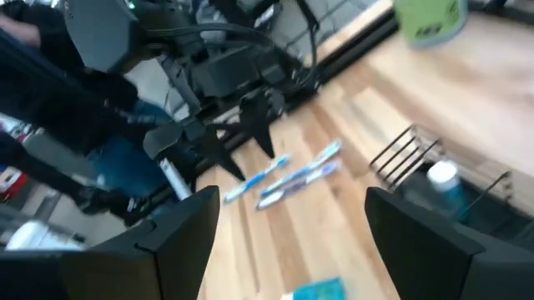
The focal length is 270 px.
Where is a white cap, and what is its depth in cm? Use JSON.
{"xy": [442, 174], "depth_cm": 27.4}
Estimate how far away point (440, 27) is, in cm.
49.4
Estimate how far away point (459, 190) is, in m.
0.284
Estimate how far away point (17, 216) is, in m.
2.694
